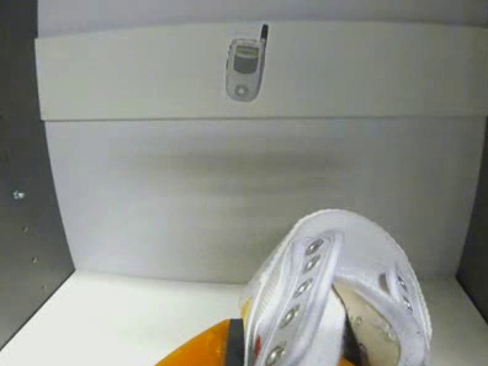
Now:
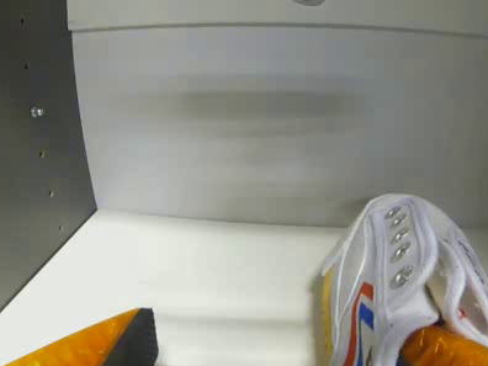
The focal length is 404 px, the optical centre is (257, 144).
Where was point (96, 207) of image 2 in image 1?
[74, 269]
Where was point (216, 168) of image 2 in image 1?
[173, 238]
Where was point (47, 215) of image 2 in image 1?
[32, 276]
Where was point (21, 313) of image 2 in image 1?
[13, 360]
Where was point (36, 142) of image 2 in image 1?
[19, 219]
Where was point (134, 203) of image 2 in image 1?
[110, 266]
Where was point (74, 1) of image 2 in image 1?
[44, 95]
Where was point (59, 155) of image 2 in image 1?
[39, 228]
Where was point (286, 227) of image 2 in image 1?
[237, 287]
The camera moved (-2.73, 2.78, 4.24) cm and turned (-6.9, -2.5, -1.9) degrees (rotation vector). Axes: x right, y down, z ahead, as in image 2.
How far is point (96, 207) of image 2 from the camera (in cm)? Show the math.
In image 1: (74, 269)
Lens distortion: too large to triangulate
Depth by eye: about 31.4 cm
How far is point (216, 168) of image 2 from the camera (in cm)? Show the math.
In image 1: (173, 238)
Lens distortion: too large to triangulate
Depth by eye: about 28.2 cm
